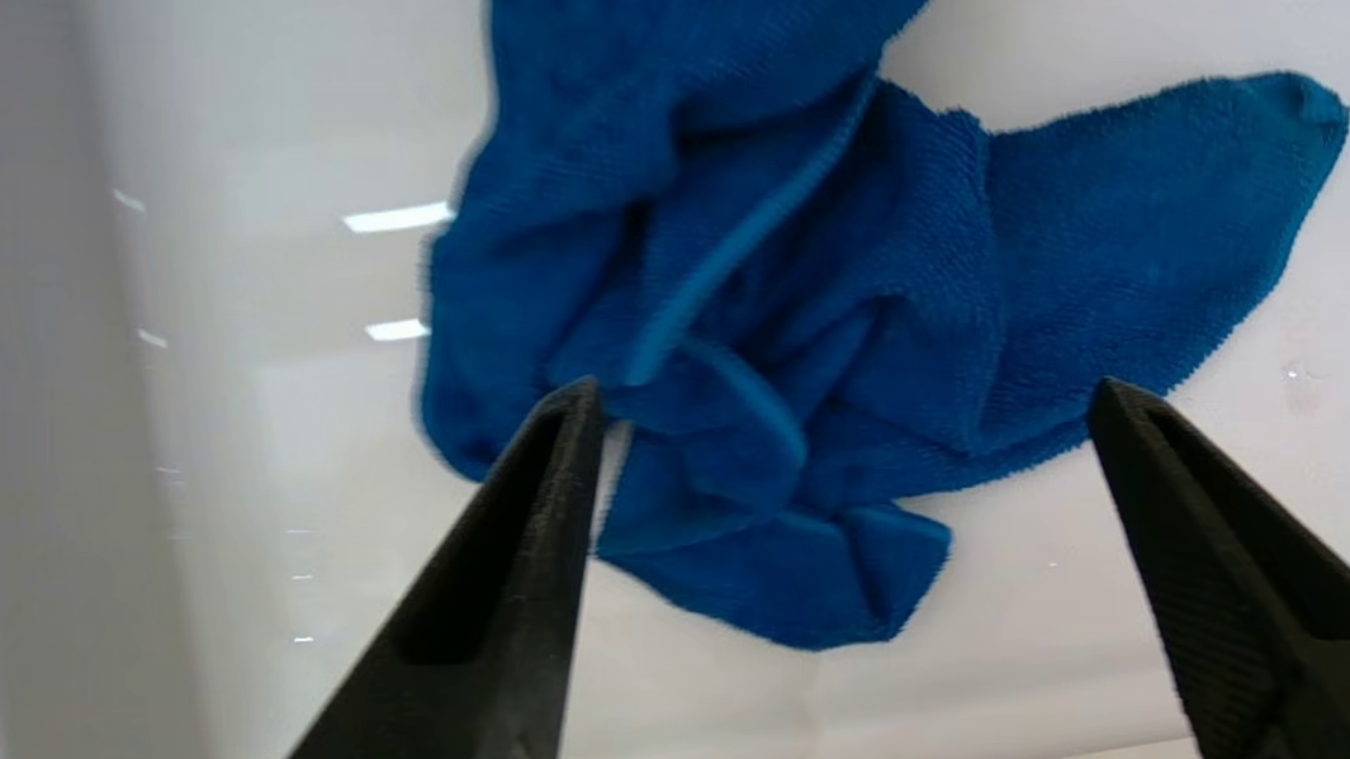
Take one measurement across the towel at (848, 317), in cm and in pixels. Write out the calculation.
True span ≈ 14.0 cm
Opposite edges: (762, 634), (909, 93)
Span in pixels = √((909 - 762)² + (634 - 93)²) = 561 px
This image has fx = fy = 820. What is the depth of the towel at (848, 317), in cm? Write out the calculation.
Distance from the camera = focal length × true span / span in pixels = 820 × 14.0 / 561 = 20.5 cm
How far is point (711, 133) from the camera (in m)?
0.185
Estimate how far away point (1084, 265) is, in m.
0.209
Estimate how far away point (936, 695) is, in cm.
22.4
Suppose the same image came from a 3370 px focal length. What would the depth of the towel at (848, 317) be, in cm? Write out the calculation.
Distance from the camera = focal length × true span / span in pixels = 3370 × 14.0 / 561 = 84.1 cm
